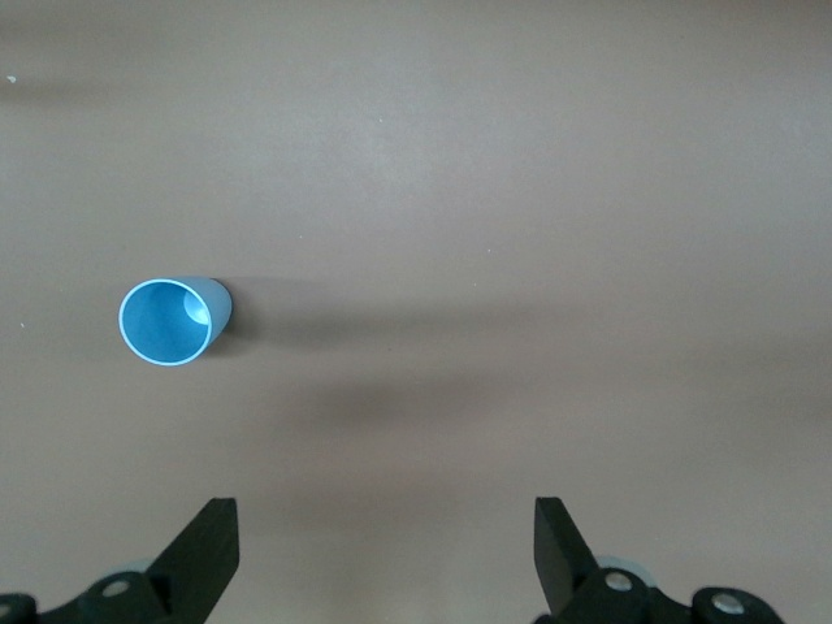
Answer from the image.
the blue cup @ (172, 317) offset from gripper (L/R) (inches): left 9
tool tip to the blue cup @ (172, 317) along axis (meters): 0.35
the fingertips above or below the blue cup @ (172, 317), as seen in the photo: below
